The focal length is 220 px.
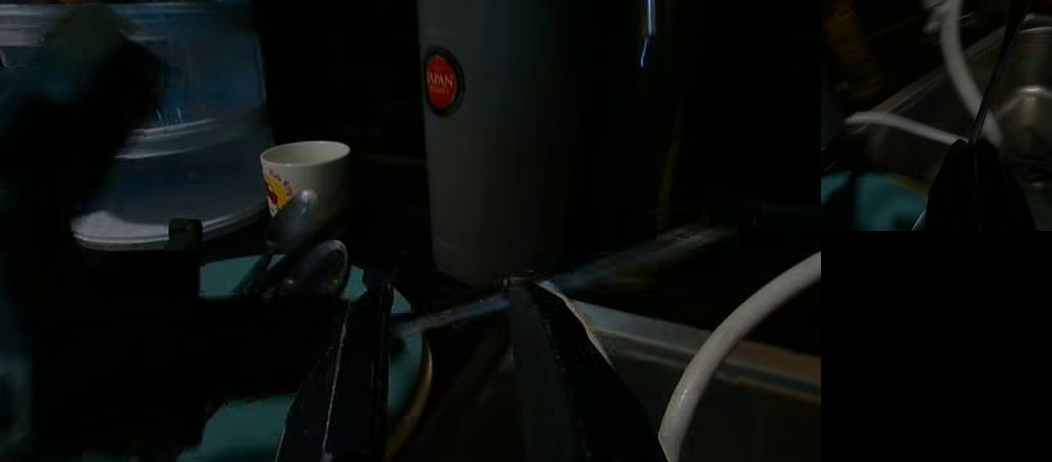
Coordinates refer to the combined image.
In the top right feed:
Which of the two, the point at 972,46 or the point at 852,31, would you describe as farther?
the point at 972,46

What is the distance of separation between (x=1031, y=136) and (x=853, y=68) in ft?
1.422

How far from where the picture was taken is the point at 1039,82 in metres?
0.600

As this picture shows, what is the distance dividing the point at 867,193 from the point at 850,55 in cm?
21.8

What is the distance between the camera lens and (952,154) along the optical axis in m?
0.089

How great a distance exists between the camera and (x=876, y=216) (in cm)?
17.3

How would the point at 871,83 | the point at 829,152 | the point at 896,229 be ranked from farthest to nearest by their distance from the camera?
1. the point at 871,83
2. the point at 829,152
3. the point at 896,229

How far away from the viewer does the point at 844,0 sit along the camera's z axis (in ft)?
0.942

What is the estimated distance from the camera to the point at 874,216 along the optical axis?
173 millimetres

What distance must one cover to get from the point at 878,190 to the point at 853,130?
0.160 m

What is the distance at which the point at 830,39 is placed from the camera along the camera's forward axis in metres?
0.299

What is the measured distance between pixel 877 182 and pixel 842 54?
0.211m

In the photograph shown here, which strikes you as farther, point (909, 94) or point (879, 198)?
point (909, 94)

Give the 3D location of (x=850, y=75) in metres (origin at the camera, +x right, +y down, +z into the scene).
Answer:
(-0.130, -0.062, 0.342)

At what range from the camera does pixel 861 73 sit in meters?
0.349

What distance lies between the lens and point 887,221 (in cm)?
17.0

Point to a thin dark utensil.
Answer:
(995, 80)

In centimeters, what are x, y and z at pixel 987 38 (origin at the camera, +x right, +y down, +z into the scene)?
(11.4, -17.3, 47.9)
